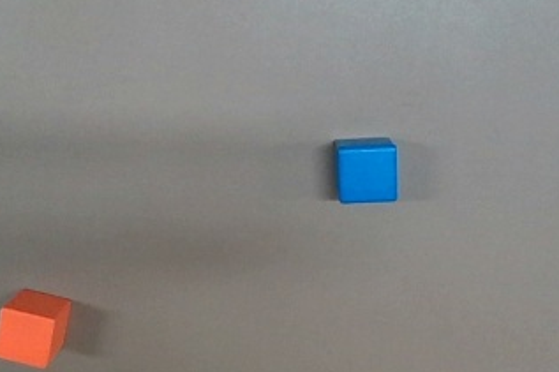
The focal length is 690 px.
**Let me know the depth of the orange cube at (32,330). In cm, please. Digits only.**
61.0

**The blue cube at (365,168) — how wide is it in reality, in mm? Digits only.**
58

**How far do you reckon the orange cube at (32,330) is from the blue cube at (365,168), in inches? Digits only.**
13.0

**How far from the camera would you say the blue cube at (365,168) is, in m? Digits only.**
0.578

